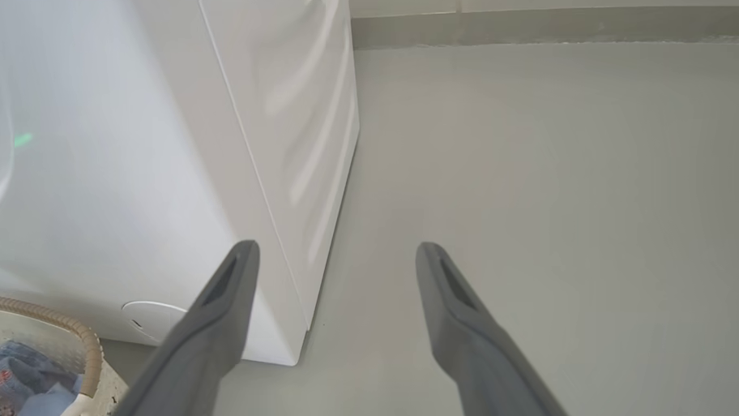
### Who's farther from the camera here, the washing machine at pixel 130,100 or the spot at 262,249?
the spot at 262,249

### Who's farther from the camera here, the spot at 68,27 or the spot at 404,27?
the spot at 404,27

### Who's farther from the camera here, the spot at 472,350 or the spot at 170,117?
the spot at 170,117

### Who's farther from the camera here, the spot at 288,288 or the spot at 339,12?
the spot at 339,12

